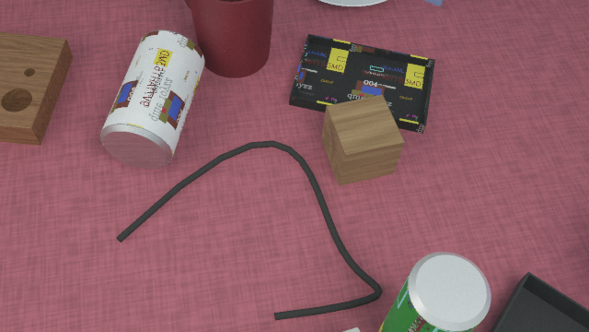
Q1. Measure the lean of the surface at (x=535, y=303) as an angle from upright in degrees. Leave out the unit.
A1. 90

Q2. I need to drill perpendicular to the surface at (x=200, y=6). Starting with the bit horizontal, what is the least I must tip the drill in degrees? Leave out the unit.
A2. 1

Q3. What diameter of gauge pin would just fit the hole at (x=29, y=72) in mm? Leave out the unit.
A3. 10

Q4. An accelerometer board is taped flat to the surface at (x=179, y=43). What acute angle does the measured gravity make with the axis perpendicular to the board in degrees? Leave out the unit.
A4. 24

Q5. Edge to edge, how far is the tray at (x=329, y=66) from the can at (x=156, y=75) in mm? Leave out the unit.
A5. 90

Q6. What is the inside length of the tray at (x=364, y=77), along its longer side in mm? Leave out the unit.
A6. 134

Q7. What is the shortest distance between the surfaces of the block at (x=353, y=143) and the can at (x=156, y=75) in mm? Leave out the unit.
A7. 128

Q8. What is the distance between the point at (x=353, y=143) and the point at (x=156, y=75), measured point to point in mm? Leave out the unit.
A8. 188

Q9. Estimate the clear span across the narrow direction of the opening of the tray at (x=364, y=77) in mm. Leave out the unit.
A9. 85

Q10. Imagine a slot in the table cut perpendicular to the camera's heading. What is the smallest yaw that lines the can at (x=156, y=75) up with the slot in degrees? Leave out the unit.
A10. 80

